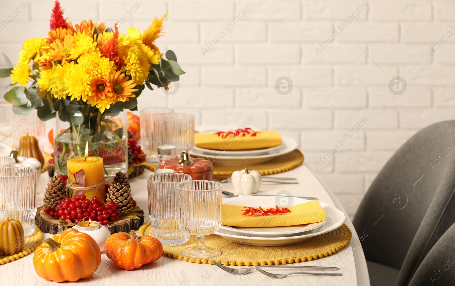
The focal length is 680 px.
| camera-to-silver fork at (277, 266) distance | 1.14 m |
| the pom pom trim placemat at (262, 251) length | 0.36 m |
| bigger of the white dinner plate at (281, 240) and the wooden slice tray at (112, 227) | the white dinner plate |
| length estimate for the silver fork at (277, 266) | 0.21 m |
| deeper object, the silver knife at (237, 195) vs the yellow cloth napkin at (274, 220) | the silver knife |
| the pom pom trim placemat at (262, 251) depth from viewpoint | 1.19 m |
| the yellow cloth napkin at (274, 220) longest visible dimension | 0.19 m |
